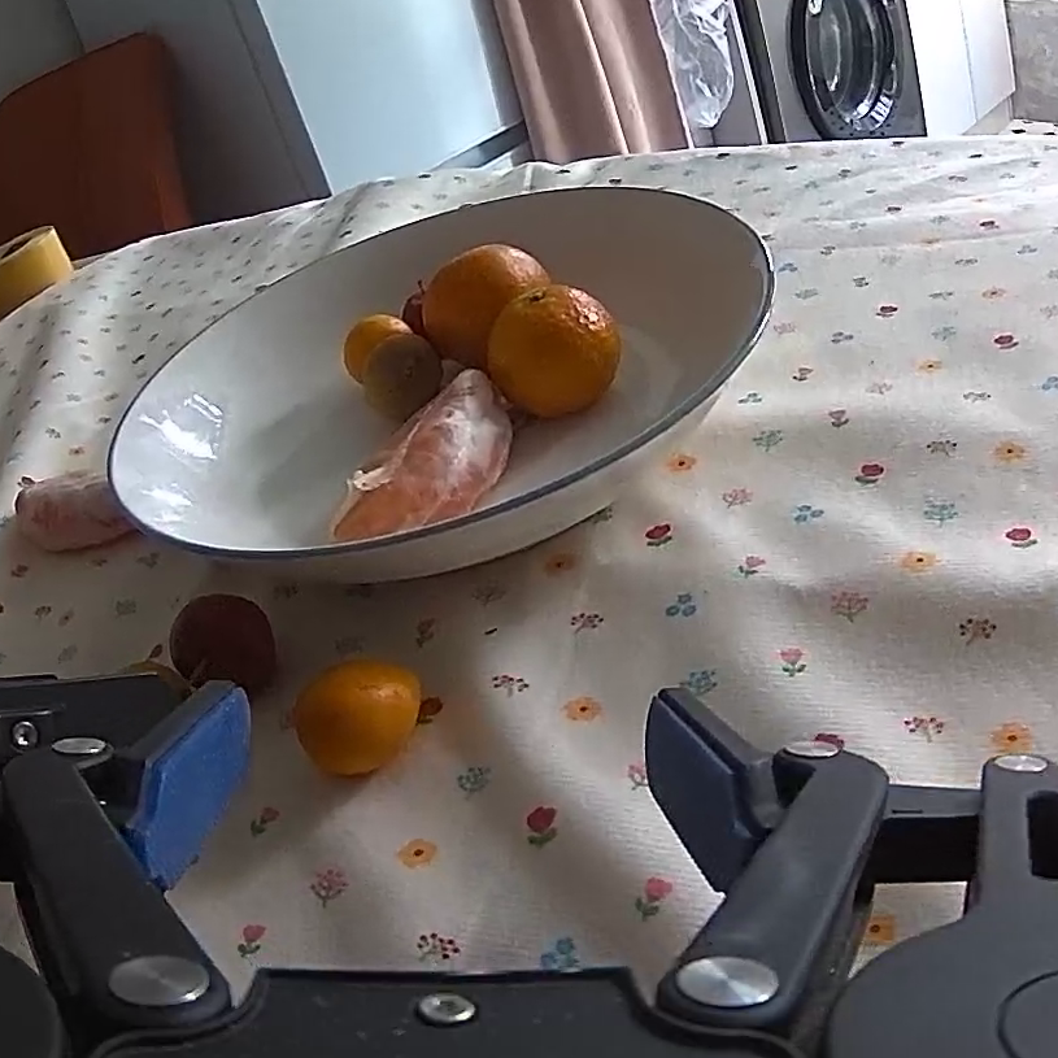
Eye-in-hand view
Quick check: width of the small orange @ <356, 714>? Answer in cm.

2.8 cm.

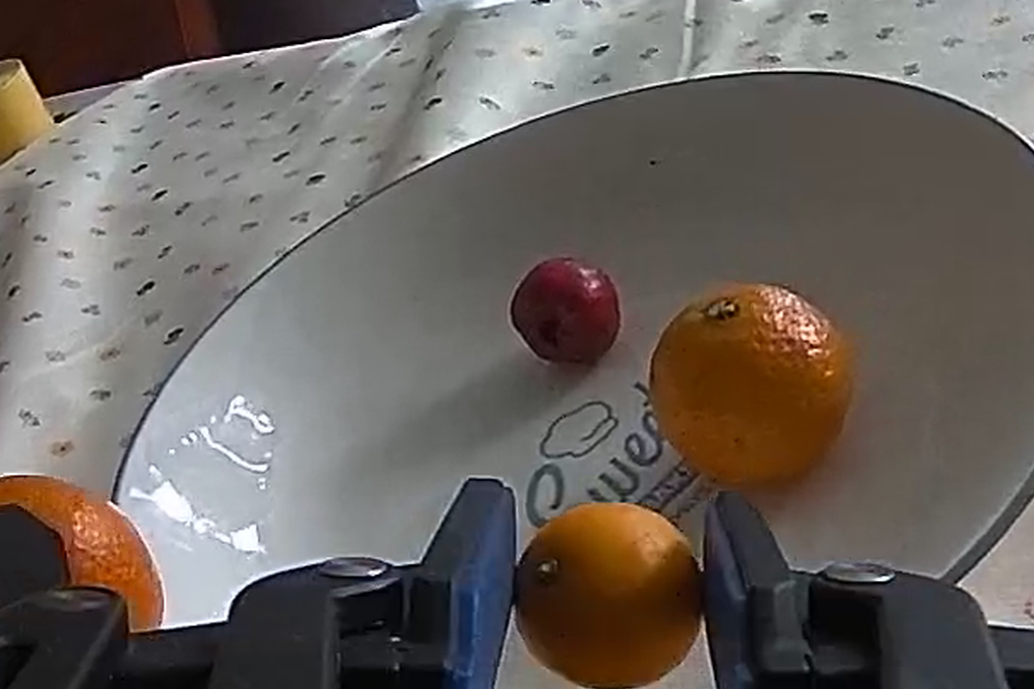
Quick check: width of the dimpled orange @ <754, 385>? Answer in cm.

3.9 cm.

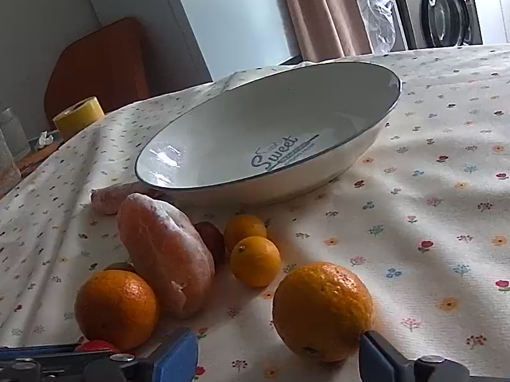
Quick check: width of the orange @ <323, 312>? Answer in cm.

3.8 cm.

